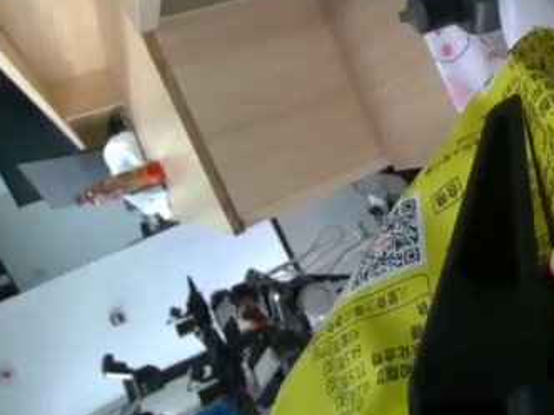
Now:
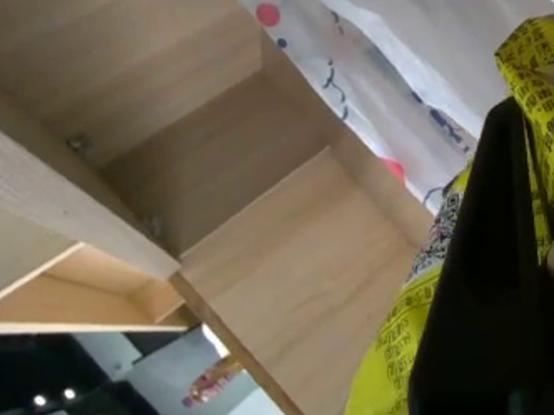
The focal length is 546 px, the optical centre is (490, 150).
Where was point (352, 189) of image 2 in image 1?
[322, 24]
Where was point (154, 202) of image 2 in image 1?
out of view
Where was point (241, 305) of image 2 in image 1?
[199, 81]
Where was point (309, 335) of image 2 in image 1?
[250, 127]
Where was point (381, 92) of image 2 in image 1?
out of view
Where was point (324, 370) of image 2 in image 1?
[254, 160]
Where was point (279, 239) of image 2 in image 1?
[249, 39]
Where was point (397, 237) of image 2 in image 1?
[348, 78]
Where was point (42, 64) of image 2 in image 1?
out of view
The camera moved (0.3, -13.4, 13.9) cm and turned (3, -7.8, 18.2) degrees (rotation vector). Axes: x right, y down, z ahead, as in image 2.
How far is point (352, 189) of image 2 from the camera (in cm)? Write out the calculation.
In image 1: (322, 24)
Lens distortion: small
Without the rotation = (322, 24) rotated by (-3, 7.8, -18.2) degrees = (376, 102)
Shift in y = 102 - 189 = -87 px
Pixels from centre = 102 - 150 = -48 px
Depth = (focal length * move down - pixels from centre * move ahead) / shift = (546 * (-13.4) - (-48) * 13.9) / (-87) = (-7316.4 - (-667.2)) / (-87) = -6649.2 / (-87) = 76.4 cm
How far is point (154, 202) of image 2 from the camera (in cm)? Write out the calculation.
In image 1: out of view, so can't triangulate
Depth ≈ 65.8 cm
